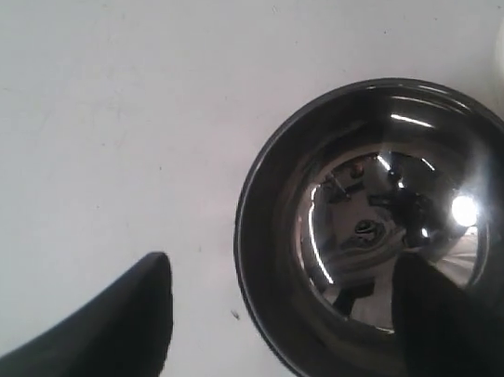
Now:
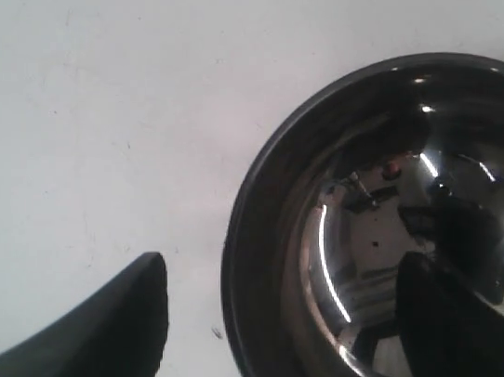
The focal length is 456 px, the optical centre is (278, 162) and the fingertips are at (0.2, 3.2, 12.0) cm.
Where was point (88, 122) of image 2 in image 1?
[128, 149]
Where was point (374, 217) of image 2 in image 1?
[348, 201]
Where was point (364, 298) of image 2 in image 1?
[342, 266]
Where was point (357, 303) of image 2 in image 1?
[339, 267]
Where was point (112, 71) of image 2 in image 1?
[146, 106]
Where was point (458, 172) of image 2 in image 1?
[407, 165]
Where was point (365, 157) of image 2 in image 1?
[338, 160]
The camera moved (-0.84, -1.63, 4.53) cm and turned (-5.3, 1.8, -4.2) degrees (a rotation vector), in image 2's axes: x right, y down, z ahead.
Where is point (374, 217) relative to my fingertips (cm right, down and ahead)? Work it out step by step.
Same point in image 1: (348, 201)
Lens distortion: small
Corrected for the turn = (348, 201) rotated by (5.3, -1.8, 4.2) degrees = (332, 163)
Shift in y = 163 - 217 = -54 px
Pixels from centre = 163 - 162 = 1 px
Depth = (focal length · move down - pixels from centre · move ahead) / shift = (456 · (-1.63) - 1 · 4.53) / (-54) = (-743.28 - 4.53) / (-54) = -747.81 / (-54) = 13.8 cm
Right of the camera = (x - centre x) · depth / focal length = (374 - 278) · 13.8 / 456 = 2.9 cm
Down from the camera = (y - centre y) · depth / focal length = (217 - 162) · 13.8 / 456 = 1.7 cm
From the fingertips = (right, down, depth) - fingertips = (2.9, 1.7, 13.8) - (0.2, 3.2, 12.0) = (2.7, -1.5, 1.8) cm
Would the fingertips close on that exact spot? no
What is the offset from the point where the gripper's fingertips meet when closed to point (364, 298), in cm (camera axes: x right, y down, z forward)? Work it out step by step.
Same point in image 1: (342, 266)
Lens distortion: small
Corrected for the turn = (342, 266) rotated by (5.3, -1.8, 4.2) degrees = (320, 226)
Shift in y = 226 - 298 = -72 px
Pixels from centre = 226 - 162 = 64 px
Depth = (focal length · move down - pixels from centre · move ahead) / shift = (456 · (-1.63) - 64 · 4.53) / (-72) = (-743.28 - 289.92) / (-72) = -1033.2 / (-72) = 14.4 cm
Right of the camera = (x - centre x) · depth / focal length = (364 - 278) · 14.4 / 456 = 2.7 cm
Down from the camera = (y - centre y) · depth / focal length = (298 - 162) · 14.4 / 456 = 4.3 cm
From the fingertips = (right, down, depth) - fingertips = (2.7, 4.3, 14.4) - (0.2, 3.2, 12.0) = (2.5, 1.1, 2.4) cm
Would the fingertips close on that exact spot? no
